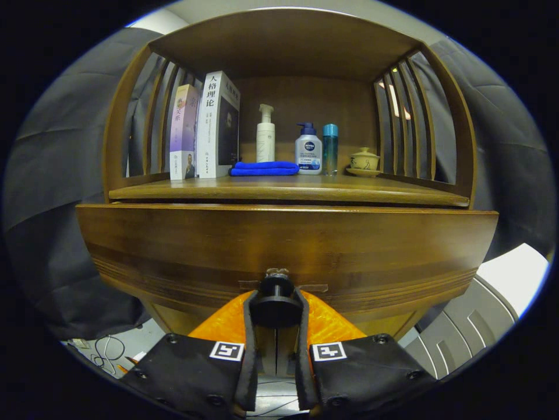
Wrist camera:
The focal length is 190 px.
1. How far is the drawer at column 288, row 245 from pixel column 384, row 191? Answer in metres. Reply in plain English.
The distance from the drawer at column 288, row 245 to pixel column 384, row 191 is 0.12 m.
2. From pixel column 272, row 149, how far is pixel column 165, row 164? Answer in metres. Reply in plain English.
Pixel column 272, row 149 and pixel column 165, row 164 sit about 0.24 m from each other.
3. How far into the scene is the drawer at column 288, row 245, counting from the camera? Answer in metres. Reply in plain English.
The camera depth at the drawer at column 288, row 245 is 0.13 m.
